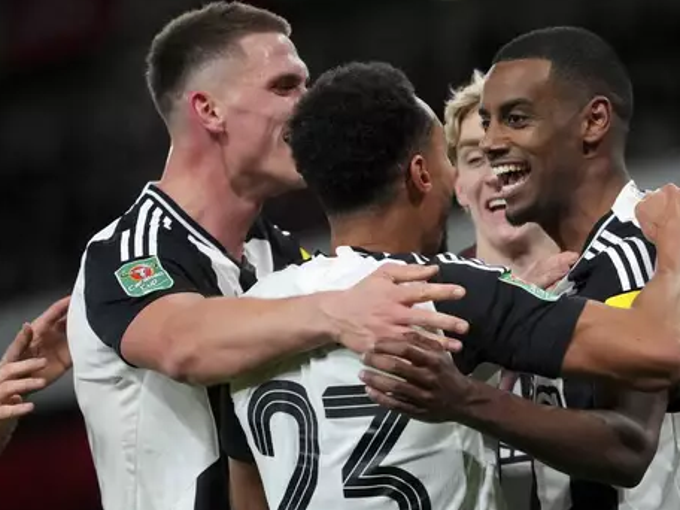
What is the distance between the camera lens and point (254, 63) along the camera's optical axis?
6930 millimetres

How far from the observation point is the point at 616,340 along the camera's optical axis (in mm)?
4963

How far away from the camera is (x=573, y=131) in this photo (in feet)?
20.1

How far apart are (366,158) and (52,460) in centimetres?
1232

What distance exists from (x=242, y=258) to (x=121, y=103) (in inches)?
499

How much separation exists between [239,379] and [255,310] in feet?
0.61

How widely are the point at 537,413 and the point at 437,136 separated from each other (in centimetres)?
59

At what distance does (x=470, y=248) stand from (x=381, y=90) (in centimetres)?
453

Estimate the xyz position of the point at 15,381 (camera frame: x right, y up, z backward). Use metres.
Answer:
(-0.67, -0.26, -6.29)

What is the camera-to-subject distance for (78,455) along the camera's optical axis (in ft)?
56.2

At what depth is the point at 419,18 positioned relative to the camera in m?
19.5

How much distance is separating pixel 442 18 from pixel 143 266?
13635mm

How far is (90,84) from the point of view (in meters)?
19.9

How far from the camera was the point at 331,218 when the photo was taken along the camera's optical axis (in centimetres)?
532

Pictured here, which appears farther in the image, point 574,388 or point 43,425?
point 43,425

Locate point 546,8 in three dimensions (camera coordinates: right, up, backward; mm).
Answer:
(1277, 1527, -18755)

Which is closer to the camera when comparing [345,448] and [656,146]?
[345,448]

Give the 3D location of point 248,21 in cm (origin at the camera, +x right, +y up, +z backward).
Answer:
(-21, 54, -701)

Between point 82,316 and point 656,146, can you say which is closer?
point 82,316

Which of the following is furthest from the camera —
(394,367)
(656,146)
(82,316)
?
(656,146)

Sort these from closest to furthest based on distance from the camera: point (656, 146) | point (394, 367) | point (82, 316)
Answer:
point (394, 367) < point (82, 316) < point (656, 146)

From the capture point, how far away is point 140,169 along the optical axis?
1877cm

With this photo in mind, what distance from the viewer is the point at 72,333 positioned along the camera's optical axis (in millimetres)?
6406
